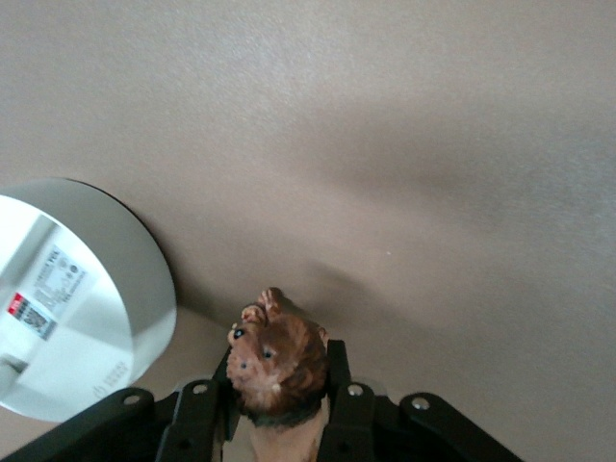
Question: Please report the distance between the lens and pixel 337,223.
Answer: 165 mm

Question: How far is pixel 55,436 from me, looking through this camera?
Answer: 94 mm

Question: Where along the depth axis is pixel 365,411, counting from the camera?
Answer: 107 mm

